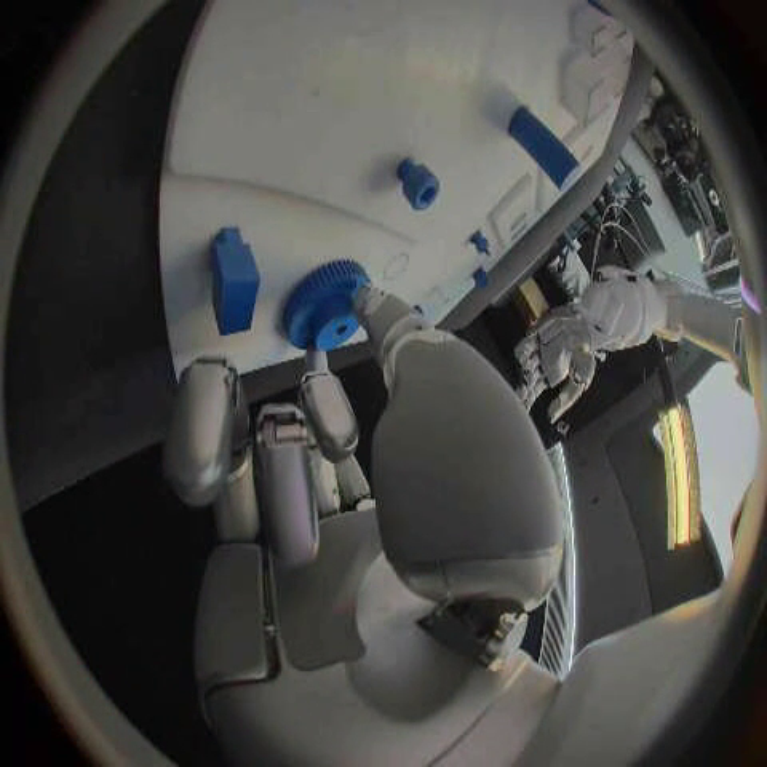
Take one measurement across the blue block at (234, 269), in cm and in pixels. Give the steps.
Actual size ≈ 3.3 cm
Endpoints: (230, 227), (240, 332)
Apparent size = √((240 − 230)² + (332 − 227)²) = 105 px
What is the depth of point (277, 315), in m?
0.120
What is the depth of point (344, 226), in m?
0.096
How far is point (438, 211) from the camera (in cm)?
12.1
